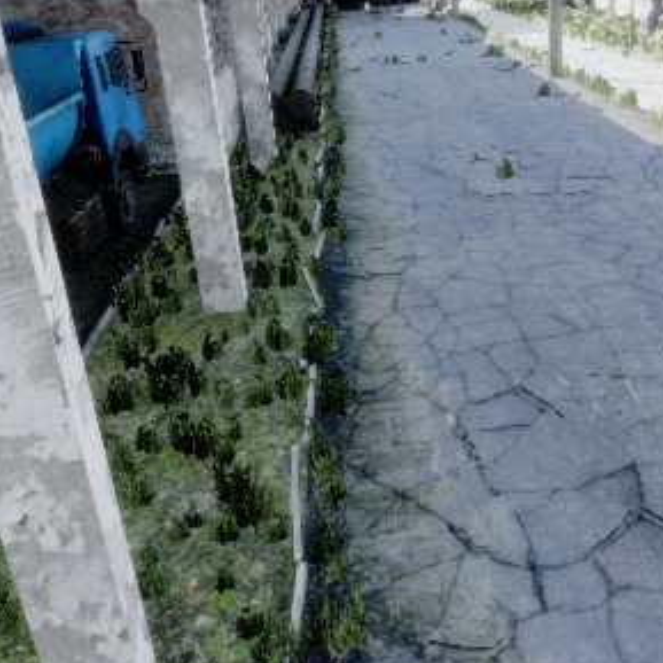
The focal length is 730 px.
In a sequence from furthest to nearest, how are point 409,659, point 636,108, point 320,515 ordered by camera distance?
1. point 636,108
2. point 320,515
3. point 409,659

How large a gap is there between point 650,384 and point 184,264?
25.1 feet

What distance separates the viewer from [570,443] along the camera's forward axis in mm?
7351

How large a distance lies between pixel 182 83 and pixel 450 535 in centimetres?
632

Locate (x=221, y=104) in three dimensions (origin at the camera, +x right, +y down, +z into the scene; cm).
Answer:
(-275, -578, 1803)

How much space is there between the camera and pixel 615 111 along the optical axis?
757 inches

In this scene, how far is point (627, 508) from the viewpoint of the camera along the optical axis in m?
6.48

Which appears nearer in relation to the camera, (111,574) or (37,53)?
(111,574)

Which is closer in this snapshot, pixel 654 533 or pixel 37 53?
pixel 654 533

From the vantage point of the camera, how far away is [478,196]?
14156 millimetres

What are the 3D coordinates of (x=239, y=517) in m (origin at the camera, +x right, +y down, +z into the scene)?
(-0.78, 1.58, 6.94)

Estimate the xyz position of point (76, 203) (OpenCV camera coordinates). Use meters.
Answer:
(-3.76, -1.98, 11.04)

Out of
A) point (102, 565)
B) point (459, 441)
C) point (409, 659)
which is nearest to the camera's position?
point (102, 565)

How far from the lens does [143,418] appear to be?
8.70 metres

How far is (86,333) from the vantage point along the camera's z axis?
10703mm

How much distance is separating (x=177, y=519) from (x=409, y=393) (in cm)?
293

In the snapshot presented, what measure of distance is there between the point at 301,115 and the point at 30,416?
16.2 metres

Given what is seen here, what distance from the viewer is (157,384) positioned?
8780 mm

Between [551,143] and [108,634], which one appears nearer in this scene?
[108,634]

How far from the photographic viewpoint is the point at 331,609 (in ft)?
20.1

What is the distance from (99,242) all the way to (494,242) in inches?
250

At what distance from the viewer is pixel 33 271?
3.98 metres

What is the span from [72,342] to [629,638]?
436 centimetres
